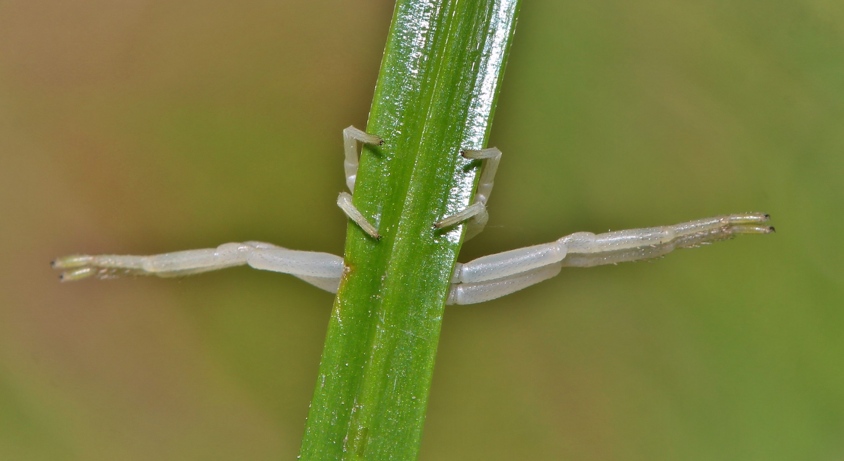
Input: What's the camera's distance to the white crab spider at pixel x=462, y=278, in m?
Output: It's about 0.016 m away.
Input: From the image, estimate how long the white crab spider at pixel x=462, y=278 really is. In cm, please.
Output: I make the white crab spider at pixel x=462, y=278 about 1.8 cm.
